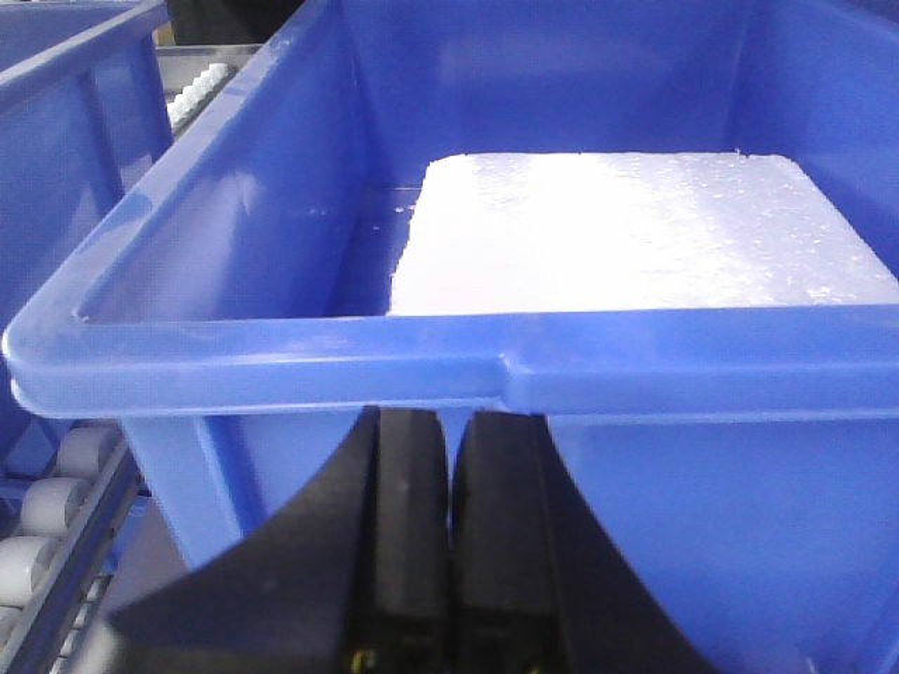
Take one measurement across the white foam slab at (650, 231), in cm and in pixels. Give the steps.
Real size ~ 23.2 cm
Edge pixels: (411, 235), (852, 229)
Size in pixels = sqrt((852 - 411)**2 + (235 - 229)**2) = 441 px
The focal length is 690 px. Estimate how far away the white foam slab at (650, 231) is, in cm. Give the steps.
Distance = focal length * real size / size in pixels = 690 * 23.2 / 441 = 36.3 cm
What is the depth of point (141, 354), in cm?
14.8
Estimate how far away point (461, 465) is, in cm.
10.1
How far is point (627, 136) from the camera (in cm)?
58.8
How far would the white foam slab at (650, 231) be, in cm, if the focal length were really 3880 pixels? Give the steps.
Distance = focal length * real size / size in pixels = 3880 * 23.2 / 441 = 204.1 cm
